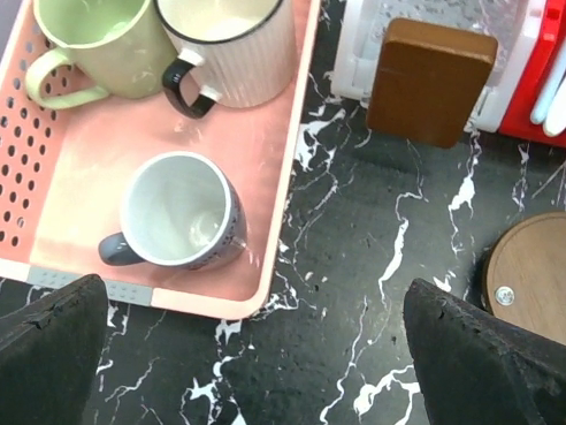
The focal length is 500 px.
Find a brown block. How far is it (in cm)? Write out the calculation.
Position in the image: (428, 78)
Endpoints: (376, 72), (479, 94)
Size in pixels = sqrt((479 - 376)**2 + (94 - 72)**2) = 105 px
Actual size ~ 5.8 cm
Depth = focal length * actual size / size in pixels = 500 * 5.8 / 105 = 27.6 cm
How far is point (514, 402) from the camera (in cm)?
8.5
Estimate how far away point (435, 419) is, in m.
0.123
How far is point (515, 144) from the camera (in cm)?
36.5
